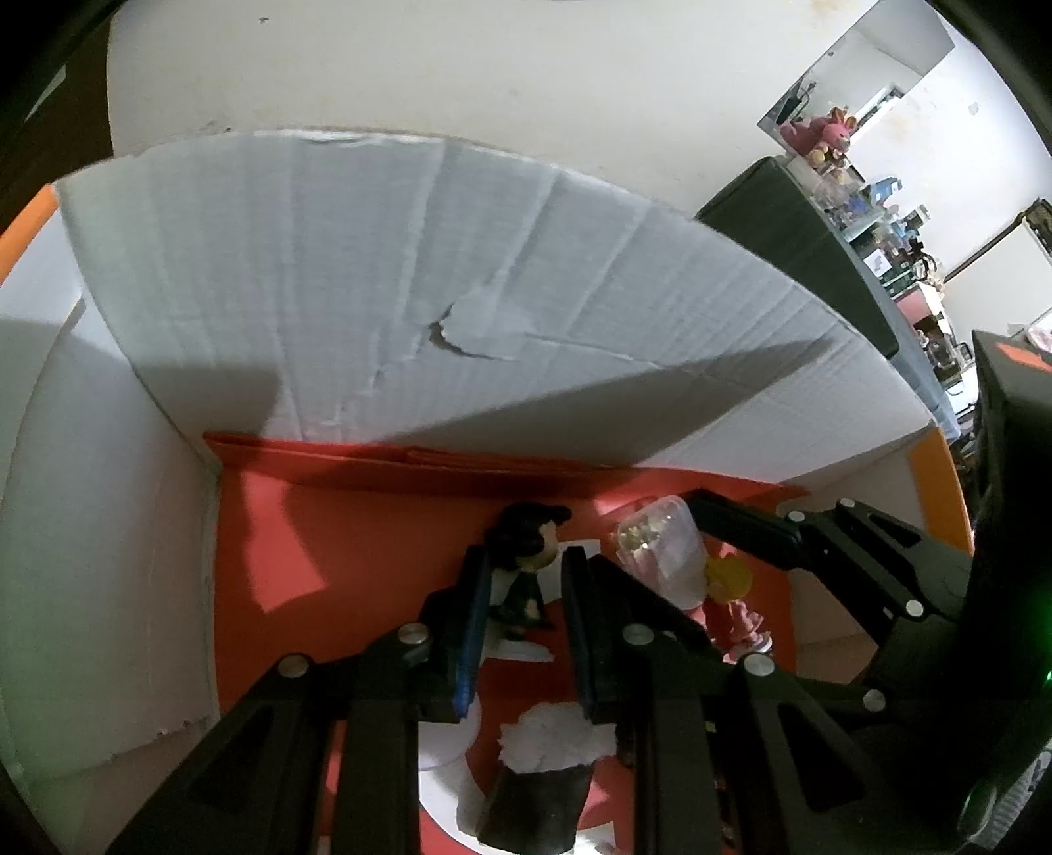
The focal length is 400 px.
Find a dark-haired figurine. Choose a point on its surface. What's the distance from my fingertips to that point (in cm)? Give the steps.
Where the fingertips would meet: pixel (525, 562), depth ≈ 13.1 cm
Dark-haired figurine: pixel (524, 541), depth ≈ 11.6 cm
Ahead = object depth − fingertip depth = 11.6 − 13.1 = -1.5 cm
Right of the fingertips ≈ 0.0 cm
Down from the fingertips ≈ -1.0 cm
Distance = √(ahead² + right² + down²) = √((-1.5)² + 0.0² + (-1.0)²) = 1.8 cm
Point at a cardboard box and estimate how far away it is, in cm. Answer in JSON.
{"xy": [315, 286], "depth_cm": 5.3}
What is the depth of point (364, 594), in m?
0.112
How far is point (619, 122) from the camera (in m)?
0.714
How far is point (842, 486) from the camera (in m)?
0.161
